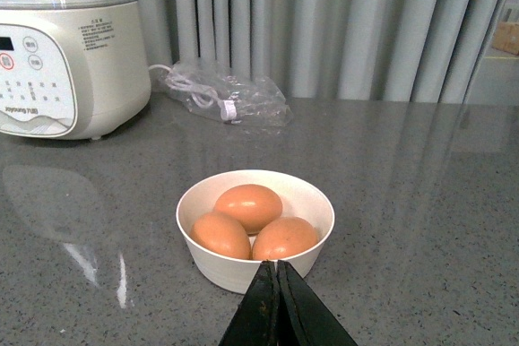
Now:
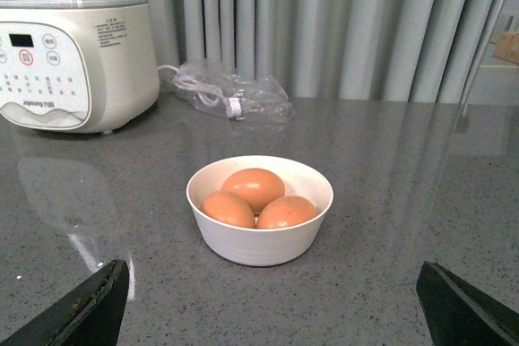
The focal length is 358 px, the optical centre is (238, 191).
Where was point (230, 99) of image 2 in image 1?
[225, 102]
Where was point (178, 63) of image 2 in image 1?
[171, 62]
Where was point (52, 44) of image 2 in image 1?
[33, 47]
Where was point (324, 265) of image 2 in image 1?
[325, 293]
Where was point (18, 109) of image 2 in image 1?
[0, 116]
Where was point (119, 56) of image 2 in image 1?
[106, 59]
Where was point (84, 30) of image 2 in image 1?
[68, 31]
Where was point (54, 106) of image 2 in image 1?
[38, 112]
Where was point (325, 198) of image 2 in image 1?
[326, 220]
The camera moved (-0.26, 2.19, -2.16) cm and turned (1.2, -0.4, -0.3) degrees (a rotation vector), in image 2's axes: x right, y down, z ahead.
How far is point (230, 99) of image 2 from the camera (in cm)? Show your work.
In image 1: (225, 102)
Lens distortion: small
Corrected for the turn = (225, 102) rotated by (-1.2, 0.4, 0.3) degrees = (228, 110)
Disparity in y = 110 - 99 = 11 px
Pixels from centre = 110 - 191 = -81 px
Depth = (focal length * move down - pixels from centre * move ahead) / disparity = (358 * 2.19 - (-81) * (-2.16)) / 11 = (784.02 - 174.96) / 11 = 609.06 / 11 = 55.4 cm
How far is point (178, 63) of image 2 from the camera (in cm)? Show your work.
In image 1: (171, 62)
Lens distortion: small
Corrected for the turn = (171, 62) rotated by (-1.2, 0.4, 0.3) degrees = (175, 70)
Disparity in y = 70 - 63 = 7 px, too small to triangulate
Estimated depth ≈ 69.3 cm
